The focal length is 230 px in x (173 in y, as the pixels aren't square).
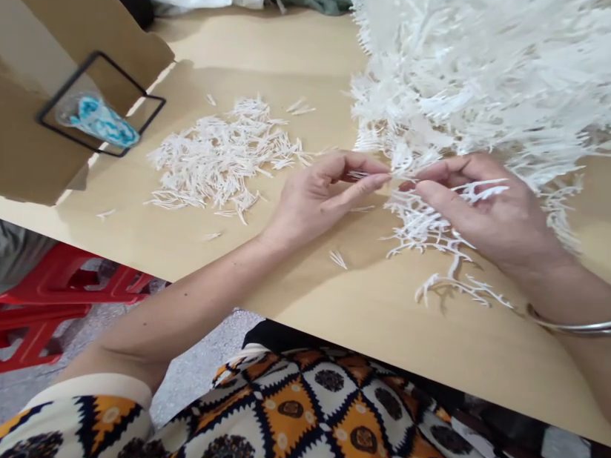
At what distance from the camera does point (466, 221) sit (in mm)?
190

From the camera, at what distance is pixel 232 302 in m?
0.23

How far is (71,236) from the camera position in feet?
1.02

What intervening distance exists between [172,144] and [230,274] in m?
0.28

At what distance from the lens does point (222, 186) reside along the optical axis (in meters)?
0.30

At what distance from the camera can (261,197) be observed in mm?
295

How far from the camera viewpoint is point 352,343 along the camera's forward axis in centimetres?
24.4

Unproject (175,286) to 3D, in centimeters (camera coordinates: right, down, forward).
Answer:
(-13.2, 7.7, 22.2)

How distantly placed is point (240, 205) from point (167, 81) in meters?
0.32

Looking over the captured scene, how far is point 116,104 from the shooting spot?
13.45 inches

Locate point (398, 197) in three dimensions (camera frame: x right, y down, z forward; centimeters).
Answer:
(9.5, -4.3, 25.1)

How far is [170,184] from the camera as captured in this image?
31.0cm

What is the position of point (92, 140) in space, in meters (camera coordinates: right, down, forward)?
(-0.326, -0.178, 0.331)

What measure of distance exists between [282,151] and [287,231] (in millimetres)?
168

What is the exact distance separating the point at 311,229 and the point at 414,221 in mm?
109

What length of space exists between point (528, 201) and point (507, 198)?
1.5 cm

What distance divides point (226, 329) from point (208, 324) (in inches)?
35.99

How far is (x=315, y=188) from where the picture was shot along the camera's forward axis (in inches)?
8.14
